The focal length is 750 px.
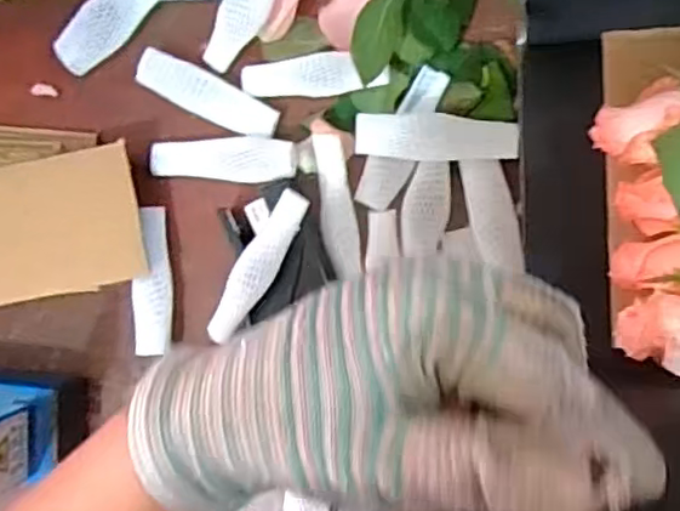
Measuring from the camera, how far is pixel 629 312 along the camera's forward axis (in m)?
0.298

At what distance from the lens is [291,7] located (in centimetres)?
43.5

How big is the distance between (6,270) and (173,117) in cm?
22.9

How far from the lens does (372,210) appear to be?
431mm

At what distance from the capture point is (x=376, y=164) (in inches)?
16.92

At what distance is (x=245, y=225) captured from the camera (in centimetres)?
44.4

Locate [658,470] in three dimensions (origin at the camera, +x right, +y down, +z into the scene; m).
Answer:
(0.087, 0.059, 0.198)

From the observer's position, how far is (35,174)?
613 mm

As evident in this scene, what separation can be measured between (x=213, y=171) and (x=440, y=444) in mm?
309

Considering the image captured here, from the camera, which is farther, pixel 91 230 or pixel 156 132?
pixel 91 230

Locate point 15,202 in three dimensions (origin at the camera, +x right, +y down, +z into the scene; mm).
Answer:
(-247, -41, 608)

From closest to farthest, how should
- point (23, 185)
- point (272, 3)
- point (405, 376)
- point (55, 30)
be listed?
point (405, 376) < point (272, 3) < point (55, 30) < point (23, 185)

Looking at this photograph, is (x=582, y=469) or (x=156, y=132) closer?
(x=582, y=469)

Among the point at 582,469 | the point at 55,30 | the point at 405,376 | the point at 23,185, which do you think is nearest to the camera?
the point at 582,469

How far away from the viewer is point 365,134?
412 millimetres

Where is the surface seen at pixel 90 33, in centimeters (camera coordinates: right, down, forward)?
(-14.7, -13.2, 46.3)

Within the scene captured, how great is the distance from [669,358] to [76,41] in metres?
0.378

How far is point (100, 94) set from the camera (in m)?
0.479

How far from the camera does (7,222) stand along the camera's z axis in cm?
60.4

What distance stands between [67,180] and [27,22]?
6.81 inches

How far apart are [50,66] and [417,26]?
0.230m

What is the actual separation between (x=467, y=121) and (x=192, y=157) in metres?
0.169

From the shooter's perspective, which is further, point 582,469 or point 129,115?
point 129,115
